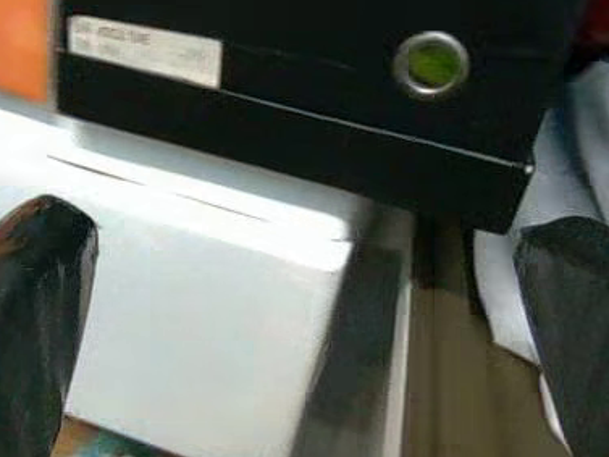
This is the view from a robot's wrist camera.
What's the camera depth reading for the black box near (335, 2)? (in cm) A rough figure will do. Digits only.
Answer: 22
Find how much deeper the point at (2, 73) is than the point at (478, 207) in this image. (in cm) A rough figure will do. Digits only.
Answer: 4
The point at (100, 191) vs the point at (522, 138), which is nearer the lens?
Answer: point at (522, 138)
Find the distance between the point at (417, 167) and the camera. (in cm) A rough figure will do. Digits only.
Answer: 25
Estimate how far from the lens the point at (506, 154) is. (in cm) A rough figure will do. Digits only.
Answer: 24
Need depth of the point at (435, 67) from the camera. (in cm) A rough figure will do. Digits only.
Answer: 23
